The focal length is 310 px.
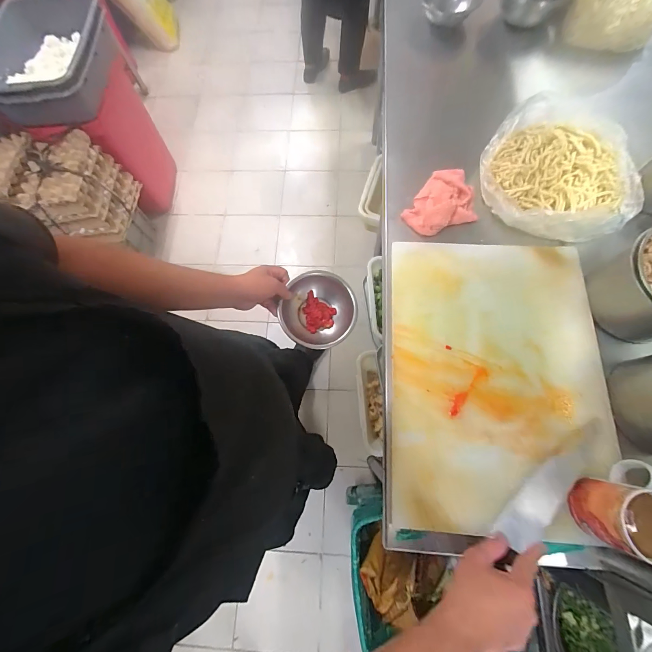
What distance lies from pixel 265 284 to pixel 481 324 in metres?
0.391

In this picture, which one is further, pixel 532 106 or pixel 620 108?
pixel 620 108

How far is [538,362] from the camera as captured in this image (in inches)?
20.56

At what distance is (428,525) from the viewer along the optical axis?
47.2 centimetres

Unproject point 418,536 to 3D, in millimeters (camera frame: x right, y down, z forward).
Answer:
(140, 318, 481)

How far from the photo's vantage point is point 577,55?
81.4 centimetres

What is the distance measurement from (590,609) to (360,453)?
0.771m

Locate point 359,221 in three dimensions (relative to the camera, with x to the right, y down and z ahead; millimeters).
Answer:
(185, -576, 1691)

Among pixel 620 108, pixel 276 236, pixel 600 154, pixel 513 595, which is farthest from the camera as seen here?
pixel 276 236

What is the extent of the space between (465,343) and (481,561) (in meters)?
0.310

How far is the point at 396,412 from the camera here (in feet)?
1.718

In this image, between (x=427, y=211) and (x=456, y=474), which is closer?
(x=456, y=474)

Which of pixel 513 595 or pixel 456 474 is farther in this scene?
pixel 456 474

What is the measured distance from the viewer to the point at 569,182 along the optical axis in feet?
2.004

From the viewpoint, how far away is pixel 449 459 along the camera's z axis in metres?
0.490

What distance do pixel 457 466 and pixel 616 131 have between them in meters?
0.728

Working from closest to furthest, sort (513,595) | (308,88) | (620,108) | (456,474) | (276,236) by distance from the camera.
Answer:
(513,595), (456,474), (620,108), (276,236), (308,88)

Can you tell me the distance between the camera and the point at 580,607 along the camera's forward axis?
67.8cm

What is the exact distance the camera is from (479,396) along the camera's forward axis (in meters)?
0.527

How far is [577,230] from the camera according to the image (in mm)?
566

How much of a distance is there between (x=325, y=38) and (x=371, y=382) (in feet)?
7.757

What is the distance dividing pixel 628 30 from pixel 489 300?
0.841 metres

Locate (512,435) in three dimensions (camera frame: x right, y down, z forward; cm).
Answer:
(29.8, 17.4, 50.4)
